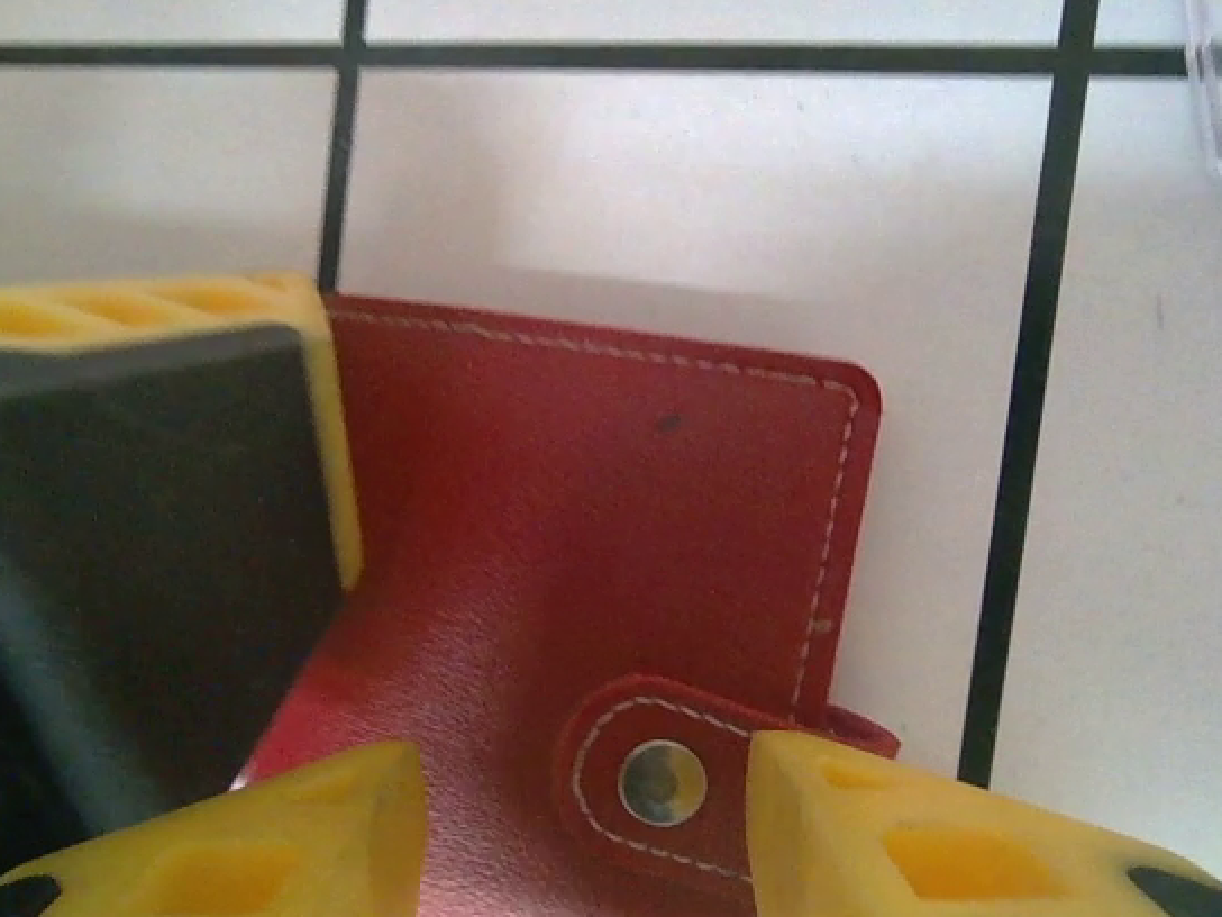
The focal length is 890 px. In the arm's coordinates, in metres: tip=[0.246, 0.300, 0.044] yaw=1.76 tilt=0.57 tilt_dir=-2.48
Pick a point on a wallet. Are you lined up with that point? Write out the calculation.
Wallet: at (612, 518)
Going straight down, the gripper lands at: (621, 740)
Gap right in the image ≈ 0.000 m
Gap up in the image ≈ 0.027 m
Image right, in the arm's axes = (cos(yaw), sin(yaw)) = (cos(1.76), sin(1.76)) = (-0.188, 0.982)
Image up, in the arm's axes = (-sin(yaw), cos(yaw)) = (-0.982, -0.188)
Move = gap right × image right + gap up × image up = 0.000 × (-0.188, 0.982) + 0.027 × (-0.982, -0.188) = (-0.027, -0.005) m
Target = tip + move = (0.246, 0.300) + (-0.027, -0.005) = (0.219, 0.295) m
Distance to move = √((-0.027)² + (-0.005)²) = 0.027 m
Lined up (within 0.02 m)? 0.027 ≥ 0.02, so no
